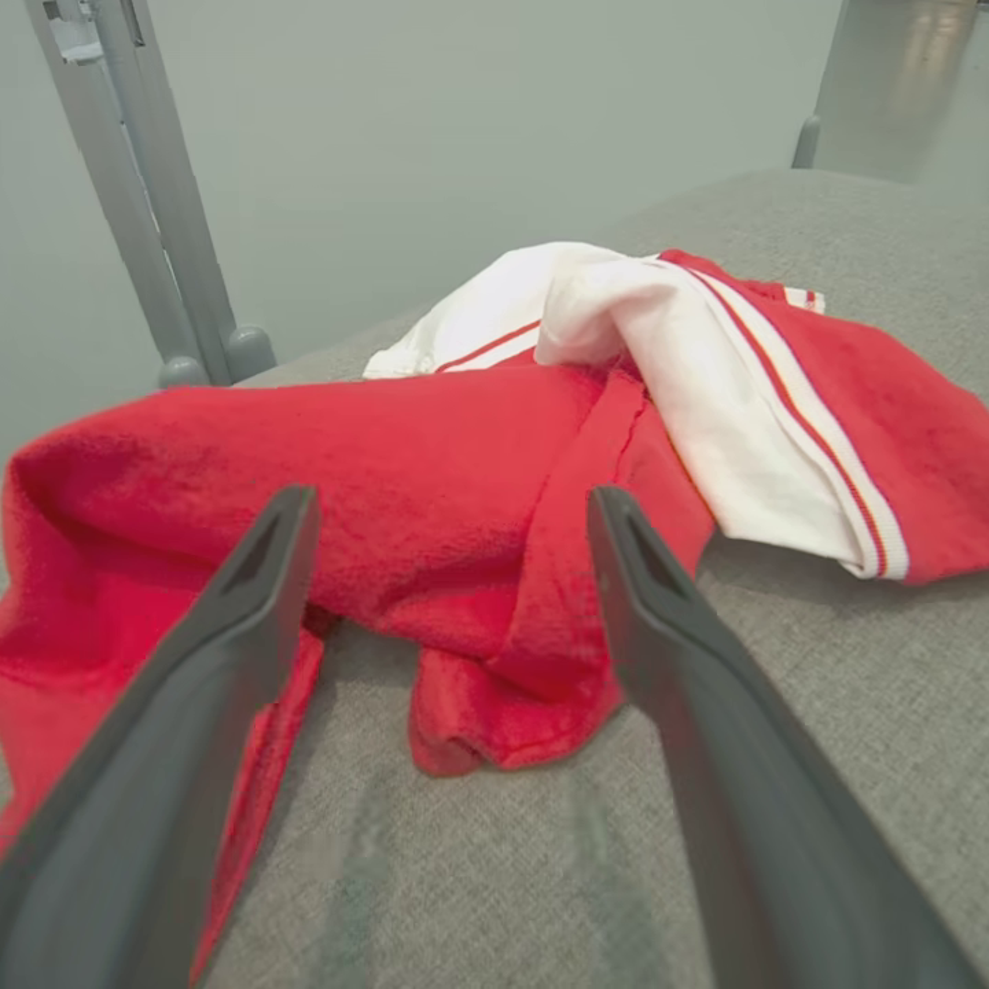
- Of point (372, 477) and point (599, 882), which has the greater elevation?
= point (372, 477)
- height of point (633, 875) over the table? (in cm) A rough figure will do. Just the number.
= 0
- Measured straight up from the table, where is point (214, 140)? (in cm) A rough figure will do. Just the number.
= 4
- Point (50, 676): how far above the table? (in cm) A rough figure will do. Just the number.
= 3
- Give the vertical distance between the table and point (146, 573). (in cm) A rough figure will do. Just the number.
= 4
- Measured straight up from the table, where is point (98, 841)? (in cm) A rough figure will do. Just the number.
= 10
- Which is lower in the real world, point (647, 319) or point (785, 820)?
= point (647, 319)
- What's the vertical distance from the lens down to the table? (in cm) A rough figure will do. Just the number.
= 16
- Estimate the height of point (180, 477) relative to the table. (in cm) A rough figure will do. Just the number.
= 7
